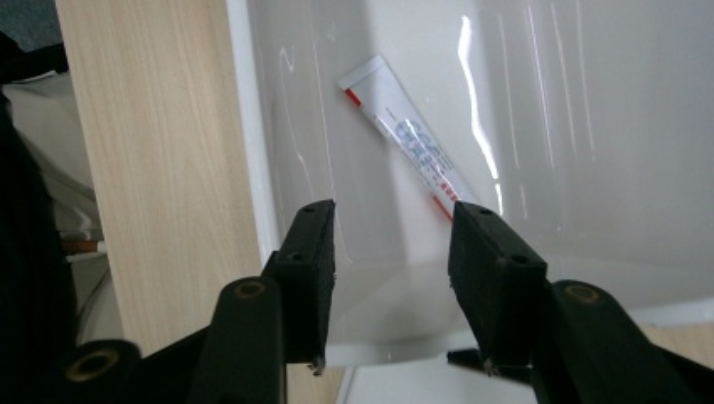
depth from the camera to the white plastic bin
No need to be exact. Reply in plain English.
Approximately 246 mm.
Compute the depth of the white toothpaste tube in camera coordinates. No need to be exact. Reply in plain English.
The white toothpaste tube sits about 245 mm away.
